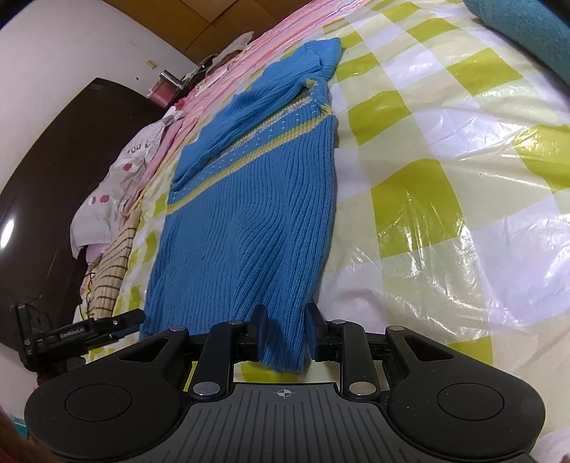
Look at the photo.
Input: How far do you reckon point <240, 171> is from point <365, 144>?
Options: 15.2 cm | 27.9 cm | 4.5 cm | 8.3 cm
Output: 15.2 cm
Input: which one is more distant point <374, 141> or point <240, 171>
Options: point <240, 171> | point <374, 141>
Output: point <240, 171>
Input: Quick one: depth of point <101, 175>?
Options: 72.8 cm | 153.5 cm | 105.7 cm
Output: 105.7 cm
